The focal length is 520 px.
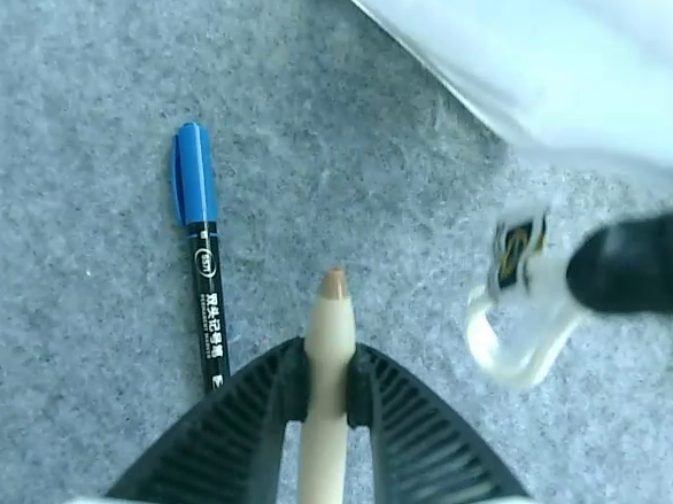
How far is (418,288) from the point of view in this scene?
0.223 m

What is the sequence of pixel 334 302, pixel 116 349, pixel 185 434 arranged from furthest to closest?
pixel 116 349 > pixel 334 302 > pixel 185 434

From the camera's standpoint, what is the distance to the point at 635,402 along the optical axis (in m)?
0.231

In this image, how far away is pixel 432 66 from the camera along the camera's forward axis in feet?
0.779

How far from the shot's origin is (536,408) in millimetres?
224

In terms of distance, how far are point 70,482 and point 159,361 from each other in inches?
2.04

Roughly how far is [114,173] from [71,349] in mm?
69

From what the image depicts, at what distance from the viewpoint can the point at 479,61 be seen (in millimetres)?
240

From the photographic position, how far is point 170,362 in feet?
0.670

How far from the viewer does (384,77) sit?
23.3 cm

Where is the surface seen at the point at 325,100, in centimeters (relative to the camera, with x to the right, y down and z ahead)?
(-0.5, -6.6, 22.7)

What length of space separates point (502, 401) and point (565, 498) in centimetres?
5.1

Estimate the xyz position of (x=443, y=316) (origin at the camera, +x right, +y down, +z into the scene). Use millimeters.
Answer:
(47, 28, 223)

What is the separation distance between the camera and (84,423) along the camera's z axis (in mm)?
196

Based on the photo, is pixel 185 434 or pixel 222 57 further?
pixel 222 57

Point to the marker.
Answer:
(202,278)

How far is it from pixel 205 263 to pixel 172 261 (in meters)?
0.017

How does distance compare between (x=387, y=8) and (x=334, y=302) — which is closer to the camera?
(x=334, y=302)
